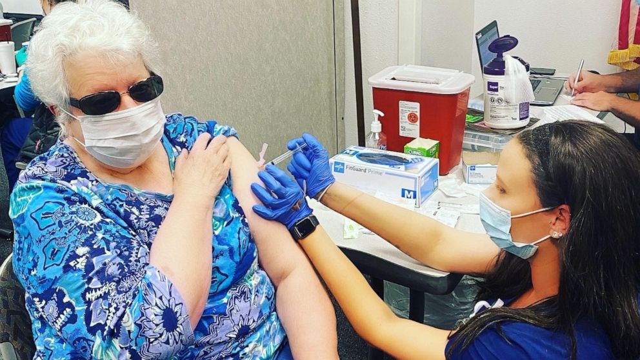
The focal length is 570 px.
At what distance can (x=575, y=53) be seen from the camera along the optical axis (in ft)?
12.1

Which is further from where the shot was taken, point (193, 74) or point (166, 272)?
point (193, 74)

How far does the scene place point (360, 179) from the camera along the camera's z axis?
1.77 metres

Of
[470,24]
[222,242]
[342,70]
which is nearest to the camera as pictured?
[222,242]

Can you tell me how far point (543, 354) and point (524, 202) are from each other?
0.96 feet

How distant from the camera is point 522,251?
1.19 metres

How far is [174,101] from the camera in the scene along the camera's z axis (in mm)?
2141

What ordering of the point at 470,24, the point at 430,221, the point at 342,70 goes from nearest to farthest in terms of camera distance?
the point at 430,221
the point at 342,70
the point at 470,24

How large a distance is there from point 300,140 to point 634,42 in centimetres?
253

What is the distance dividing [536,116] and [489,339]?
4.74 feet

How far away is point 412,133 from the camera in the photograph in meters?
1.97

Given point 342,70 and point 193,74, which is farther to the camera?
point 342,70

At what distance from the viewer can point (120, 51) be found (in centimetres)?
117

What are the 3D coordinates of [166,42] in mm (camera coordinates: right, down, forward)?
(-555, -495, 2047)

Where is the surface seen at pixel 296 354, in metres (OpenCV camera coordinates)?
(-0.05, 0.40, 1.30)

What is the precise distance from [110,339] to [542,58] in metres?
3.53

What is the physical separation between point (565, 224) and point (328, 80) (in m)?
2.19

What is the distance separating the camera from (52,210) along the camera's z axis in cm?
106

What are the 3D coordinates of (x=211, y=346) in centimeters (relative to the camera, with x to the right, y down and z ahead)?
(-23, 35, 121)

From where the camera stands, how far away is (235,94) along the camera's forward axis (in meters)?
2.52

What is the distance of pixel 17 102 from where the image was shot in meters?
2.33

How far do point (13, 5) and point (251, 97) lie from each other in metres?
1.10
